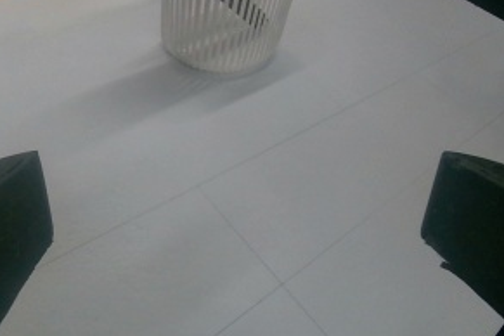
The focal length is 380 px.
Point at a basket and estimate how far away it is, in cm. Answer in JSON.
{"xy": [227, 33], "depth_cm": 31.8}
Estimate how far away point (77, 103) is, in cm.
30.9
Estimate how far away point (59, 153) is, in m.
0.277
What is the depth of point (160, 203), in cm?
26.4
